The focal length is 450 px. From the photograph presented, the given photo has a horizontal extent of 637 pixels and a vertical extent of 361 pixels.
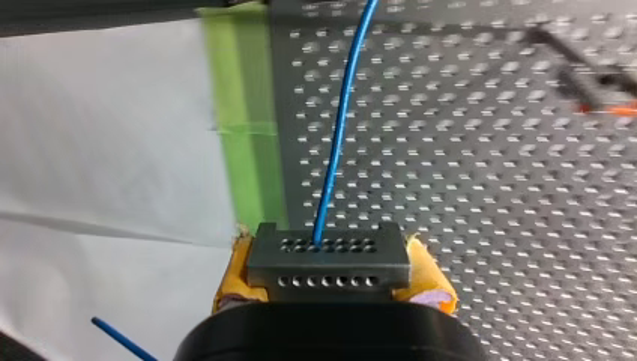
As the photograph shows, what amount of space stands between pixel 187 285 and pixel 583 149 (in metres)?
0.39

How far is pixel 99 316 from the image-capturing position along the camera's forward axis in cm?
54.3

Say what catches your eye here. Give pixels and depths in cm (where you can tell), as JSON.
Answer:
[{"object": "connector", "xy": [328, 260]}, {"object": "desk", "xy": [467, 151], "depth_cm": 34.8}, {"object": "blue cable", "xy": [341, 127]}]

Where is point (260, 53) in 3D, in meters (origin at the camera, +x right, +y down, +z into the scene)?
(-0.045, -0.106, 0.344)

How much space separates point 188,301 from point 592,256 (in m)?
0.39

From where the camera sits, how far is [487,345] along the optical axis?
426 mm

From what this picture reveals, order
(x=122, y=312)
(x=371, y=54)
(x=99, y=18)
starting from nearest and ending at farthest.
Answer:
(x=371, y=54) → (x=99, y=18) → (x=122, y=312)

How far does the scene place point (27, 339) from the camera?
0.60 metres

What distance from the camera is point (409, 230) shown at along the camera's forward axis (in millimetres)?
387

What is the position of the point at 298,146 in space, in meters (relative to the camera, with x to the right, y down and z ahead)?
(-0.018, -0.038, 0.373)

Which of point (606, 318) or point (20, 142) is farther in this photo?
point (20, 142)

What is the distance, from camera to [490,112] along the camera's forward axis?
33.0 cm

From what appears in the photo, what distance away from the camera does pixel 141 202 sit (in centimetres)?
43.8

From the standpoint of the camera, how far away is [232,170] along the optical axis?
39.7 centimetres

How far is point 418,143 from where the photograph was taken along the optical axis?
350 millimetres

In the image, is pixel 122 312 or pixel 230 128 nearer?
pixel 230 128

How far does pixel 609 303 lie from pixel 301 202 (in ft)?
0.90

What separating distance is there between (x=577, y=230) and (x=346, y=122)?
20.0cm
